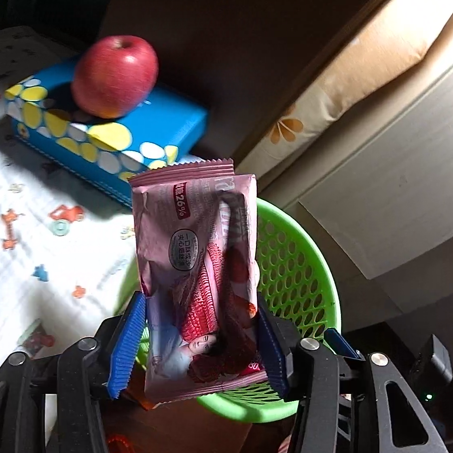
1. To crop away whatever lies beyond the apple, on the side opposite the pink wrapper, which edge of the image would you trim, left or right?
left
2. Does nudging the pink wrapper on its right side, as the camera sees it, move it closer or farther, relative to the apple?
closer
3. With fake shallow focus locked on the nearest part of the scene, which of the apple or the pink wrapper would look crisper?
the pink wrapper
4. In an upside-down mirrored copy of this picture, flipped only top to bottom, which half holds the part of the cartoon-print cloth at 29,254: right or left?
left
